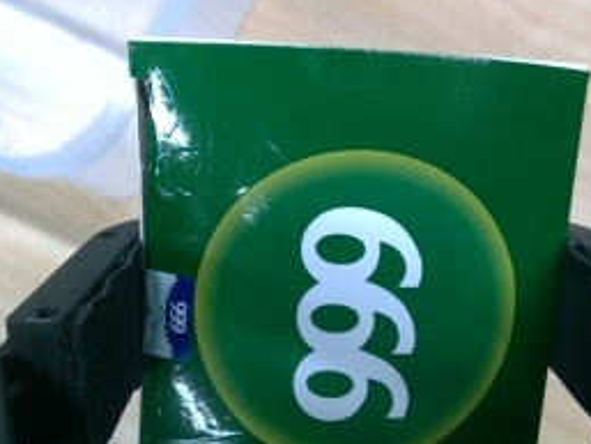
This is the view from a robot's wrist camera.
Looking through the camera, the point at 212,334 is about 8.5 cm away.
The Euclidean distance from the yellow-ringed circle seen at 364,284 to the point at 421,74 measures 3.5 cm.
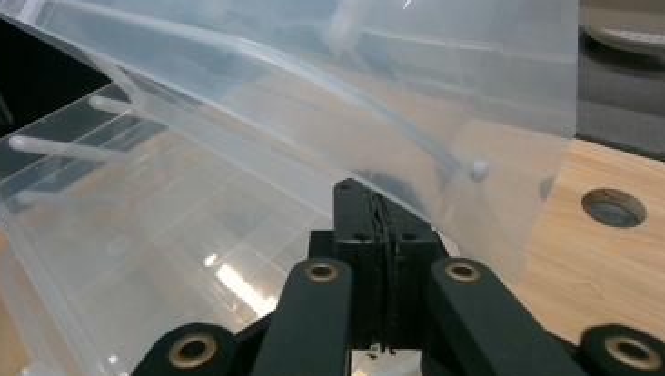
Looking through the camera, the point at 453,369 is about 6.9 cm away.
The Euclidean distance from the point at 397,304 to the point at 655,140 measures 151.3 cm.
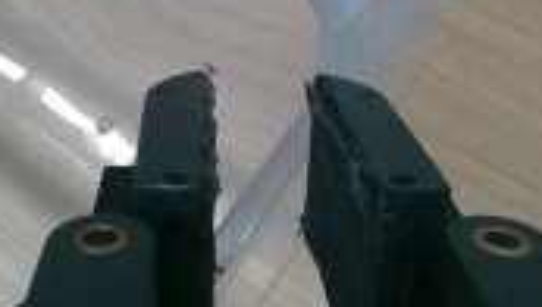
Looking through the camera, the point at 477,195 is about 21.4 cm away.
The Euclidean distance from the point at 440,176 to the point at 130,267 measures 3.7 cm.
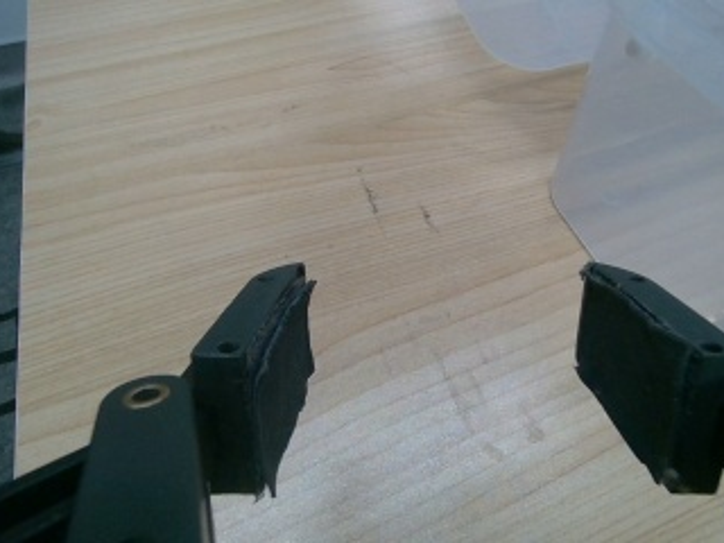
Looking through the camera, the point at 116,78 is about 27.9 cm away.
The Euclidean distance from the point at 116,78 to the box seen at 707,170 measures 28.7 cm.
